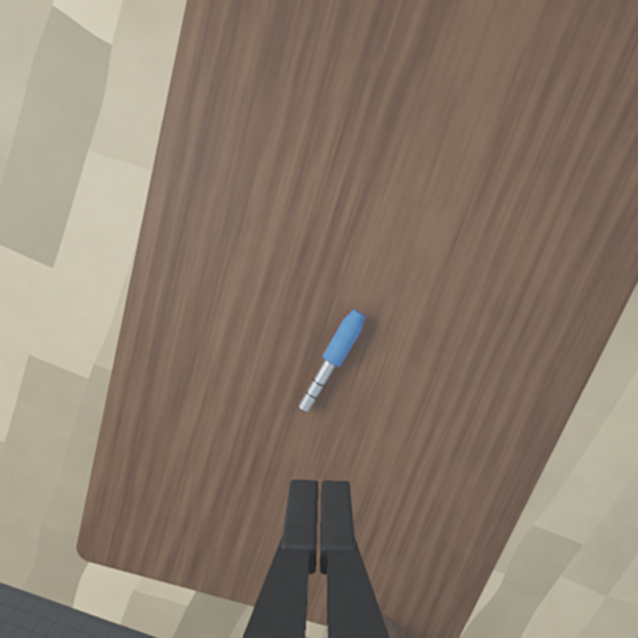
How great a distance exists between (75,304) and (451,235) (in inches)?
7.46

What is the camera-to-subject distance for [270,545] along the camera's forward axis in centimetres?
22.0

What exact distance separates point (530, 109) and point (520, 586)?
0.258 metres

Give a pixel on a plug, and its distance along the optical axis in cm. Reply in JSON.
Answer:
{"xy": [334, 356], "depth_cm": 18.4}

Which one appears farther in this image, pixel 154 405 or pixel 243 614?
pixel 243 614

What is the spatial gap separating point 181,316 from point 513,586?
0.245m

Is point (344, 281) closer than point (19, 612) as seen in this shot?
Yes

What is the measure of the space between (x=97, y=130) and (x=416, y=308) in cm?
17.1

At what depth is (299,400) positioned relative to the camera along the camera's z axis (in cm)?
20.0

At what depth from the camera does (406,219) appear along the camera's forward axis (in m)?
0.179

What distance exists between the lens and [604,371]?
0.194 metres

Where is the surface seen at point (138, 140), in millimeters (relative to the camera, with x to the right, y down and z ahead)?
(-83, -82, 174)

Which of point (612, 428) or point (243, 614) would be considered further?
point (243, 614)

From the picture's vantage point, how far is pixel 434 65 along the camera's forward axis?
16.5cm

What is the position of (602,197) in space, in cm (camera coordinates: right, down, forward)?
(13.1, -5.6, 17.5)

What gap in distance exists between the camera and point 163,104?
0.171 metres

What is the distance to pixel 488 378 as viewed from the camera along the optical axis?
0.196 metres

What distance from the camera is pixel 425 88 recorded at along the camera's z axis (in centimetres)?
16.7
